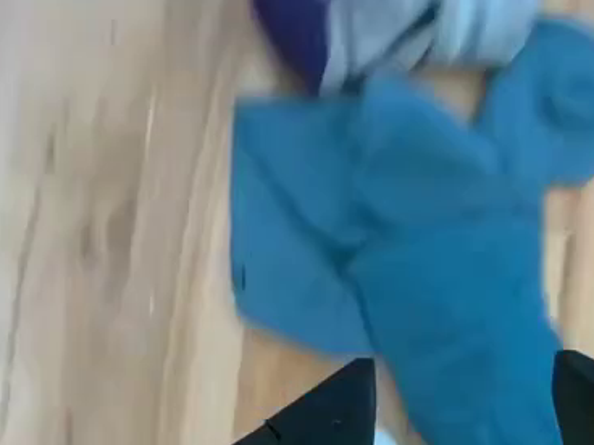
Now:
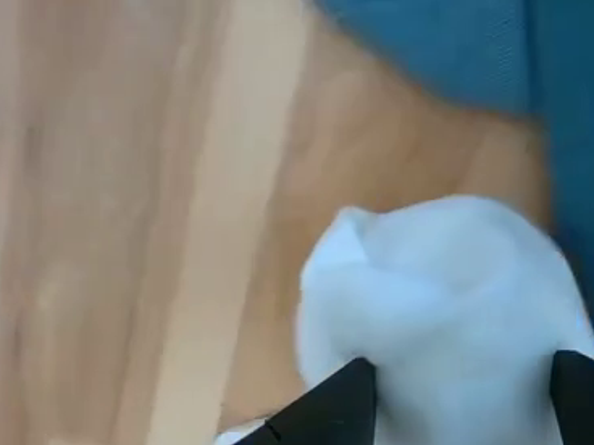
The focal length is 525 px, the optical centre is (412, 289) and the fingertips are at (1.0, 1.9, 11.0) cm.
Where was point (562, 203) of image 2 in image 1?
[406, 408]
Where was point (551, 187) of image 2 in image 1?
[400, 400]
